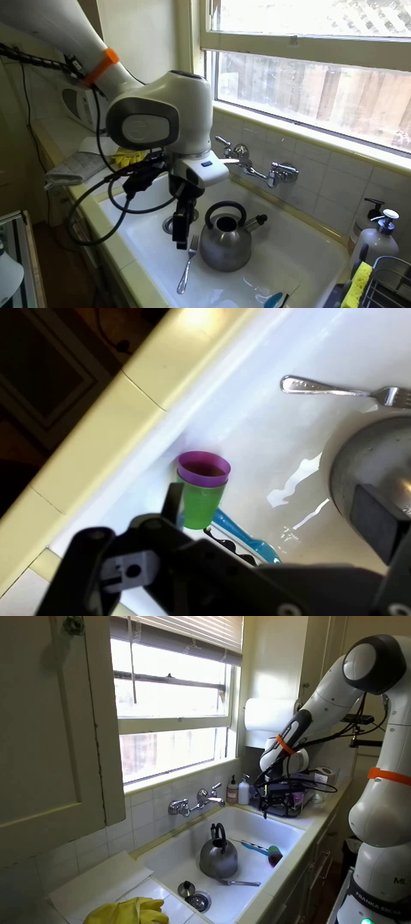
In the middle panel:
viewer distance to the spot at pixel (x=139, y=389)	0.290m
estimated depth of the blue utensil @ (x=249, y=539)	0.528m
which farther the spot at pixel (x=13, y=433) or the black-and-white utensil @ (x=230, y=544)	the spot at pixel (x=13, y=433)
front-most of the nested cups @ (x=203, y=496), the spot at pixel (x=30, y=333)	the nested cups @ (x=203, y=496)
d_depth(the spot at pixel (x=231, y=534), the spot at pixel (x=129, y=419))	0.227m
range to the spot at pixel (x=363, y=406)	0.445m
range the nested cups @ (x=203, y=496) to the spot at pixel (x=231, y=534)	0.130m
